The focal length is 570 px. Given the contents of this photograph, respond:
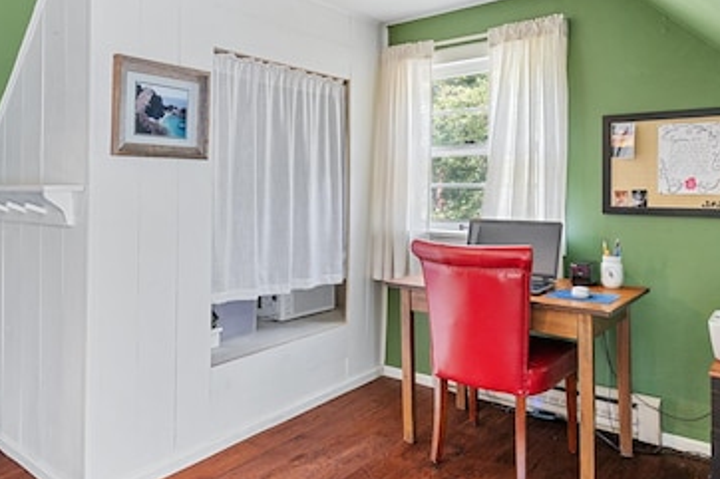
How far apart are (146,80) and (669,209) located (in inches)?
103

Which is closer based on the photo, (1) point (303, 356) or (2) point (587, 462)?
(2) point (587, 462)

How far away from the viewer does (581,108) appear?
328 centimetres

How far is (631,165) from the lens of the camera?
10.4 feet

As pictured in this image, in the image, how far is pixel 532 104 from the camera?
3.29m

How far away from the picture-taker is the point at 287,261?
3.30 m

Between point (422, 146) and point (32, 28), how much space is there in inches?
92.1

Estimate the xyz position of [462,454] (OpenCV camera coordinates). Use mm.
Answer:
(471, 1032, 3040)

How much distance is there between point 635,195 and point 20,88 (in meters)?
3.12

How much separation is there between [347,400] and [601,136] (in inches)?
82.2

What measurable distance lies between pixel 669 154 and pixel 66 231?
2.90m

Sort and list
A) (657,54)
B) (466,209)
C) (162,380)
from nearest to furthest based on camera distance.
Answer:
(162,380), (657,54), (466,209)

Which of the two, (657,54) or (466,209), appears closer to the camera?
(657,54)

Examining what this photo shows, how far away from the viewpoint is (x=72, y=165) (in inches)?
87.1

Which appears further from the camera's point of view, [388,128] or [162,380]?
[388,128]

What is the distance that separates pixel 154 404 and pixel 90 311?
57 centimetres

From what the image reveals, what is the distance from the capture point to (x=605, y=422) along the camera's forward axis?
3344 mm

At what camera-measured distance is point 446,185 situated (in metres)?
3.73

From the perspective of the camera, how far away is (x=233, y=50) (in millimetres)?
2757

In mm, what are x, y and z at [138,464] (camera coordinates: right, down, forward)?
(-974, 971, 2490)

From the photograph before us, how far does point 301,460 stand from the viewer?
9.36 feet

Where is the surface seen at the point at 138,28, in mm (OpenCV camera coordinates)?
(-951, -902, 2266)

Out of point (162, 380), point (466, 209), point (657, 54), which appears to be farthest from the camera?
point (466, 209)
